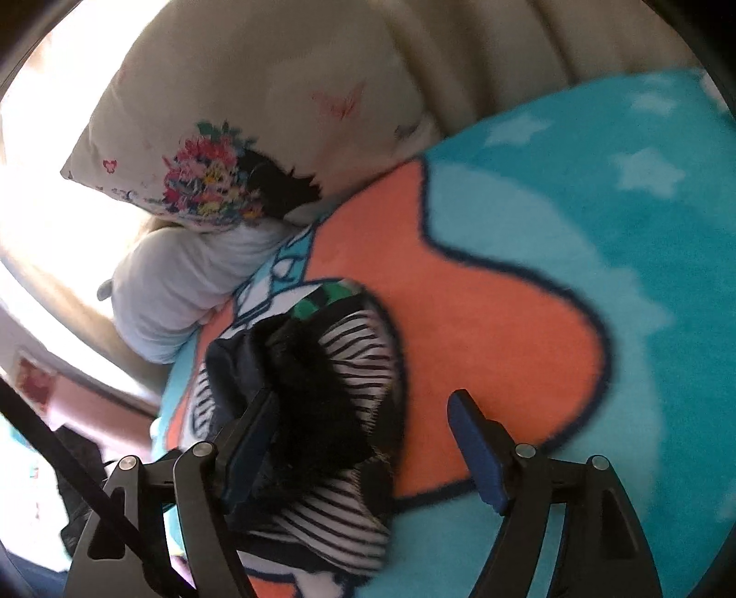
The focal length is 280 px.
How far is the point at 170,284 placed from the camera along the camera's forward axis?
0.310 metres

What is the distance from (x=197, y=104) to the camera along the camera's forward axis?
0.433ft

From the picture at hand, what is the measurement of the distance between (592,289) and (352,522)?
145 mm

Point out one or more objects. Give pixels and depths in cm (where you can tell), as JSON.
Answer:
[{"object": "pants", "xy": [341, 368], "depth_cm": 14.2}, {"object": "white pillow", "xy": [184, 285], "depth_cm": 31.7}, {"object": "padded beige headboard", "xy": [529, 46]}]

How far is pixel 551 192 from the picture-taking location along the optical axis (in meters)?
0.127

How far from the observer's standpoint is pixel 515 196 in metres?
0.143

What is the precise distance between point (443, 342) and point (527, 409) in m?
0.055

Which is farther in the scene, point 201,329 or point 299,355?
point 201,329

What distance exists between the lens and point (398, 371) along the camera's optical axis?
146mm

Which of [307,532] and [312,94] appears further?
[312,94]

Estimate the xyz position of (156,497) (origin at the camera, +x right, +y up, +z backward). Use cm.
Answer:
(-6.5, -5.7, -5.6)

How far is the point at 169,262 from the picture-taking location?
0.984 feet

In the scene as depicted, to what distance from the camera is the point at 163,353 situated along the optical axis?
43.8 cm

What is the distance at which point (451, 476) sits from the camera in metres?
0.101

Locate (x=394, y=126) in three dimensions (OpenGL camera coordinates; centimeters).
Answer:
(2.7, 16.5, -20.6)

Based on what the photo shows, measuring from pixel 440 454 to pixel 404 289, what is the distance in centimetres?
9.7

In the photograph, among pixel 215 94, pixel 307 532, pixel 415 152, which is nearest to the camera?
pixel 307 532

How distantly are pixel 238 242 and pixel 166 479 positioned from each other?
0.292 meters
